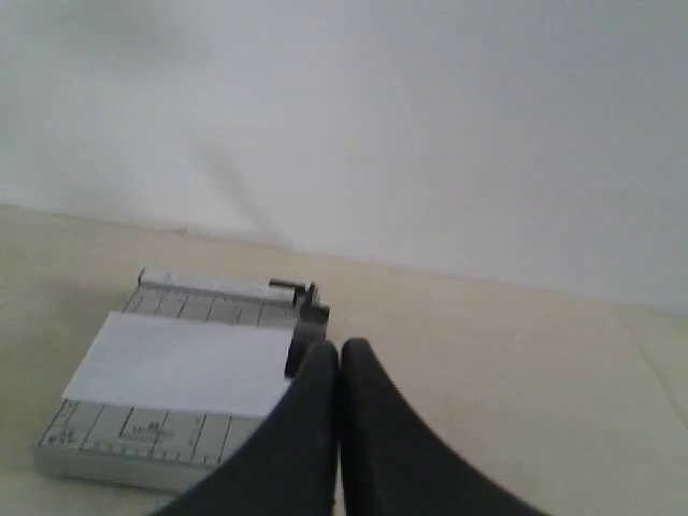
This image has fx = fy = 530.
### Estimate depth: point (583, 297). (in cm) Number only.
72.5

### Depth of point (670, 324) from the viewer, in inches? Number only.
27.7

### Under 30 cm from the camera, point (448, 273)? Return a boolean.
False

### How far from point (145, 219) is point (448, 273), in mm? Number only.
418

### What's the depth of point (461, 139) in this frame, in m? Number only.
0.618

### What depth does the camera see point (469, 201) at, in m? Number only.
0.661

